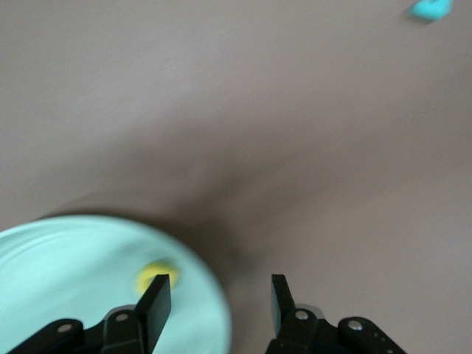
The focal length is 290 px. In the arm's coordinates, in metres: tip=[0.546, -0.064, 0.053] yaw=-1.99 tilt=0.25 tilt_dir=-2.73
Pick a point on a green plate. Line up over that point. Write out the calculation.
Green plate: pixel (72, 267)
Going straight down, the gripper lands at: (209, 239)
Error right in the image: about -0.099 m
Error up in the image: about -0.008 m
Image right, in the arm's axes = (cos(yaw), sin(yaw)) = (cos(-1.99), sin(-1.99)) = (-0.407, -0.913)
Image up, in the arm's axes = (-sin(yaw), cos(yaw)) = (0.913, -0.407)
Move = error right * image right + error up * image up = -0.099 * (-0.407, -0.913) + (-0.008) * (0.913, -0.407) = (0.033, 0.094) m
New position = tip + move = (0.546, -0.064) + (0.033, 0.094) = (0.579, 0.030) m
Distance to move = sqrt(0.033^2 + 0.094^2) = 0.100 m
Lined up before the move (within 0.02 m)? 0.100 >= 0.02, so no
